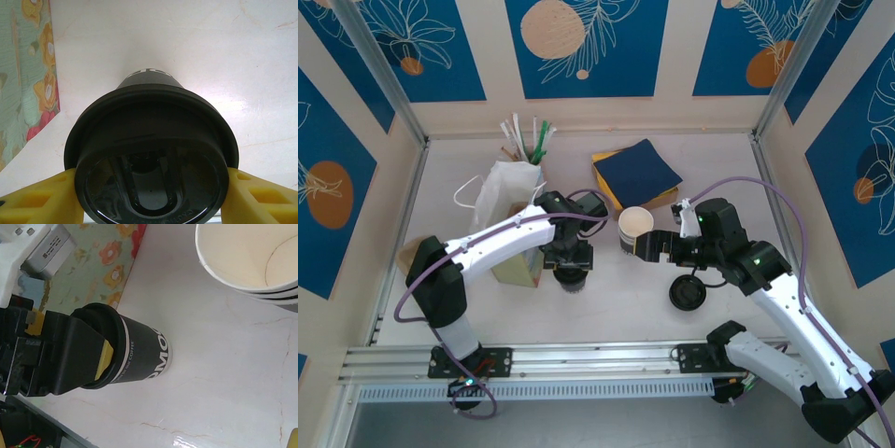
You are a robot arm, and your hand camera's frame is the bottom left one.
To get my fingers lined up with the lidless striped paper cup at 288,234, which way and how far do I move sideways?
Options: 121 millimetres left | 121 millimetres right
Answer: 121 millimetres right
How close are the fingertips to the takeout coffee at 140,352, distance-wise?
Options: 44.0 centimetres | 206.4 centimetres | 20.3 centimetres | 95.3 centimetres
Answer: 20.3 centimetres
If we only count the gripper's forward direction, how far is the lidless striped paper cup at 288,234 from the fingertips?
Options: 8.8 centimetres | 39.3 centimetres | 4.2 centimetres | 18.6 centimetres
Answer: 18.6 centimetres
